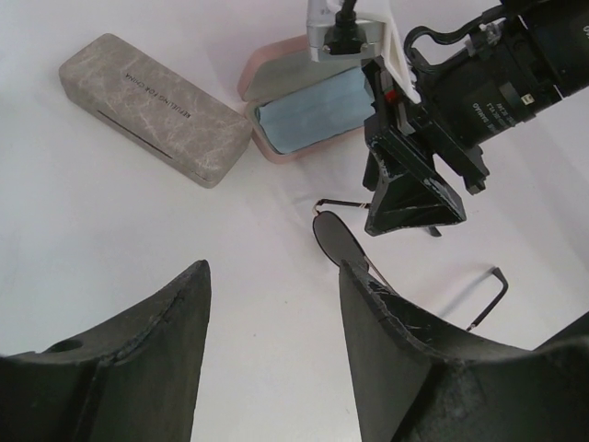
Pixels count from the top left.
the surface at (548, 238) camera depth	44.0 cm
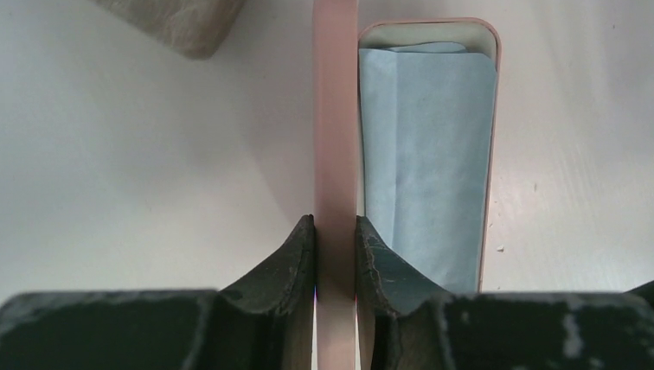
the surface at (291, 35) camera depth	20.9 cm
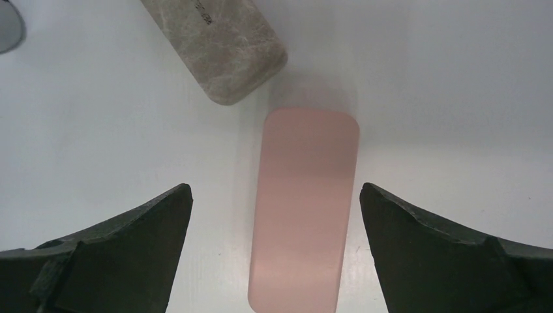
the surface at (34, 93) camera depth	26.5 cm
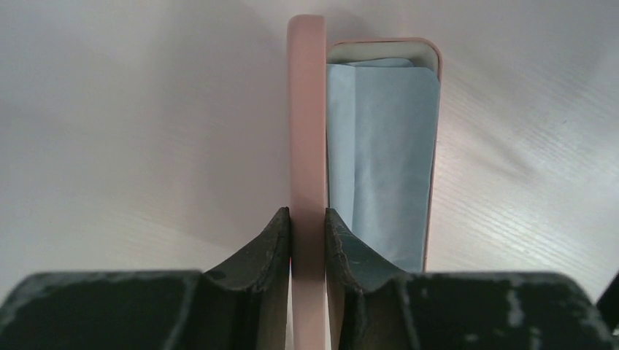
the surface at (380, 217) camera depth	19.4 cm
